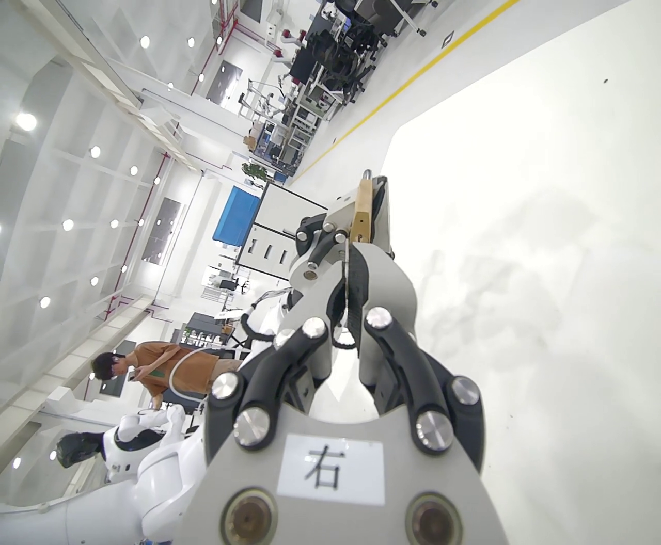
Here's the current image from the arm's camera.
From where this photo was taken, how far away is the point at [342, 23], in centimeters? Its depth is about 357.0 centimeters.
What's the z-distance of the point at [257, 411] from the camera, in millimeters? It's roughly 61 millimeters from the lens.
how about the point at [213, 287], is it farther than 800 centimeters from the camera no
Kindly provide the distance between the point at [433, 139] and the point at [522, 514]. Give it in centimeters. Approximately 49.4 centimeters.
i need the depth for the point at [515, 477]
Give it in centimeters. Close to 19.2 centimeters.
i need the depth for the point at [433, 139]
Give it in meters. I'd say 0.443 meters.
